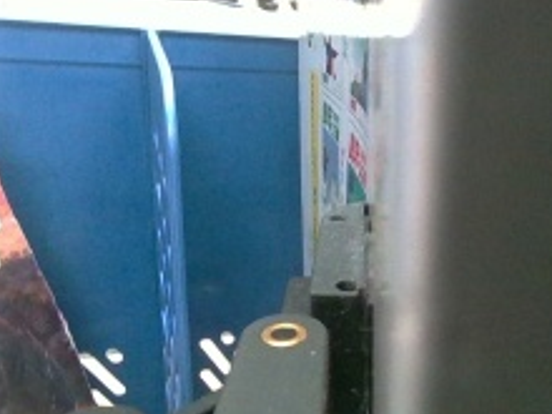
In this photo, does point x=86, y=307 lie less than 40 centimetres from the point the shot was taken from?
yes
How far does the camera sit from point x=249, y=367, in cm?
7.2
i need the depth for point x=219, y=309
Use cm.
25.3
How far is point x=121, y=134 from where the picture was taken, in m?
0.210
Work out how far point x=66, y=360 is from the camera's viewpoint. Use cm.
20.8
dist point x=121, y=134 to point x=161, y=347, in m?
0.100
